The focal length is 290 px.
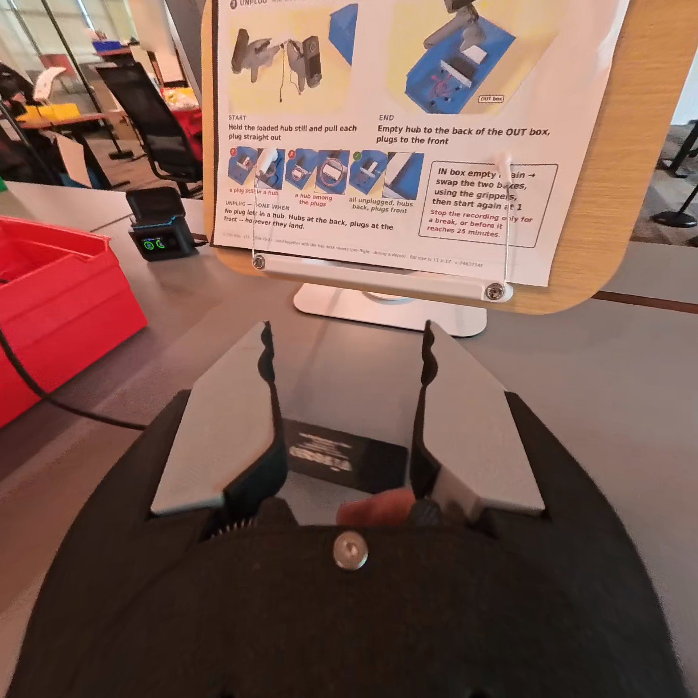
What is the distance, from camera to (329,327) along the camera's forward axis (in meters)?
0.331

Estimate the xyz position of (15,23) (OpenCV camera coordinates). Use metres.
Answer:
(-4.874, -4.763, 4.284)

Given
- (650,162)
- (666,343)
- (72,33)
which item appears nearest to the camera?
(650,162)

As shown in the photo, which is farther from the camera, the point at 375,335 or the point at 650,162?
the point at 375,335

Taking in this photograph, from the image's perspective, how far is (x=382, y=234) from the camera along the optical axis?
9.22 inches

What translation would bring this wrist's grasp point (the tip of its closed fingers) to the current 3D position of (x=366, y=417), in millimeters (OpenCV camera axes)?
(15, 71, 92)

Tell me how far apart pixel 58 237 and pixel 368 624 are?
45.4 cm

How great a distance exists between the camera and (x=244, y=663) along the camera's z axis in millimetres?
38

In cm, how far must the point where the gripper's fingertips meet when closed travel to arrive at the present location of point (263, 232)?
15.8

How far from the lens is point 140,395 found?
27.5cm

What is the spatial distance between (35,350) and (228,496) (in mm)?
317

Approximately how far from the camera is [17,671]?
0.133 feet

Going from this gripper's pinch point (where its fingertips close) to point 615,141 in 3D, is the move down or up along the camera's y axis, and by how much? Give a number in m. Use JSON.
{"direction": "up", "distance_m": 0.117}

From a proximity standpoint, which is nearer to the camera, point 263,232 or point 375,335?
point 263,232

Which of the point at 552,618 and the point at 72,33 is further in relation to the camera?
the point at 72,33

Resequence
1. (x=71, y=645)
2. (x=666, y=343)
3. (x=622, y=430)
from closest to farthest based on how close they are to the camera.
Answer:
(x=71, y=645) < (x=622, y=430) < (x=666, y=343)

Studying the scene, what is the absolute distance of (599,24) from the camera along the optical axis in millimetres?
172

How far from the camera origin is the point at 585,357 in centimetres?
27.8

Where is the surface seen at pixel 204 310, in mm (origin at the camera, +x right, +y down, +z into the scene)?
(-182, -49, 369)

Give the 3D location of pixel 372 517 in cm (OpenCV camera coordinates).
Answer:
(1.4, 10.1, 17.6)

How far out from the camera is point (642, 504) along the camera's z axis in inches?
7.37

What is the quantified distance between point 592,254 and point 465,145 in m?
0.116

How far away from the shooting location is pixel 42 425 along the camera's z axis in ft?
0.842

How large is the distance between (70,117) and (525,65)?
4.888 meters

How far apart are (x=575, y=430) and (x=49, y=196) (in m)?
1.202

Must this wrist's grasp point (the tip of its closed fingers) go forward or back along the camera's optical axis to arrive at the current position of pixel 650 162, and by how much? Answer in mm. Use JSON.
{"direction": "forward", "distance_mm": 30}

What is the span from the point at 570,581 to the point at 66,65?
24.712ft
